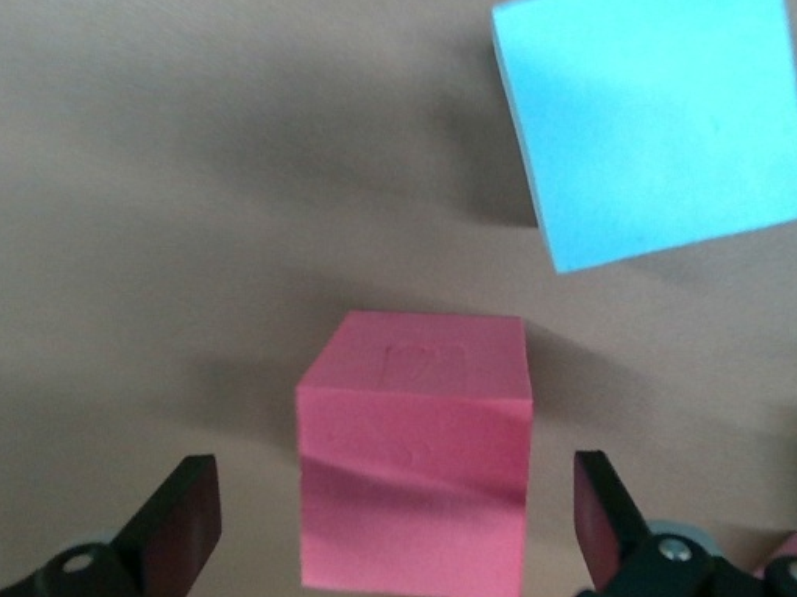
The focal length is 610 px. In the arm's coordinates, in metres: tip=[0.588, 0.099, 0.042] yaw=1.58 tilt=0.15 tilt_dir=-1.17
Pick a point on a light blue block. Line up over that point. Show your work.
Light blue block: pixel (649, 75)
Spot straight below the gripper: (397, 462)
Gap right in the picture: about 0.059 m
Gap up in the picture: about 0.099 m
Picture right, in the arm's axes = (cos(yaw), sin(yaw)) = (cos(1.58), sin(1.58)) = (-0.009, 1.000)
Picture up, in the arm's axes = (-sin(yaw), cos(yaw)) = (-1.000, -0.009)
Move = gap right * picture right + gap up * picture up = 0.059 * (-0.009, 1.000) + 0.099 * (-1.000, -0.009) = (-0.100, 0.058) m
Goal = tip + move = (0.588, 0.099) + (-0.100, 0.058) = (0.488, 0.157) m
Distance to move = sqrt((-0.100)^2 + 0.058^2) = 0.116 m
Lined up already (within 0.02 m)? 0.116 >= 0.02, so no
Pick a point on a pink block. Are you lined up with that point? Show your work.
Pink block: pixel (414, 402)
Spot straight below the gripper: (397, 462)
Gap right in the picture: about 0.008 m
Gap up in the picture: about 0.027 m
Picture right, in the arm's axes = (cos(yaw), sin(yaw)) = (cos(1.58), sin(1.58)) = (-0.009, 1.000)
Picture up, in the arm's axes = (-sin(yaw), cos(yaw)) = (-1.000, -0.009)
Move = gap right * picture right + gap up * picture up = 0.008 * (-0.009, 1.000) + 0.027 * (-1.000, -0.009) = (-0.027, 0.008) m
Goal = tip + move = (0.588, 0.099) + (-0.027, 0.008) = (0.561, 0.107) m
Distance to move = sqrt((-0.027)^2 + 0.008^2) = 0.028 m
Lined up (within 0.02 m)? 0.028 >= 0.02, so no
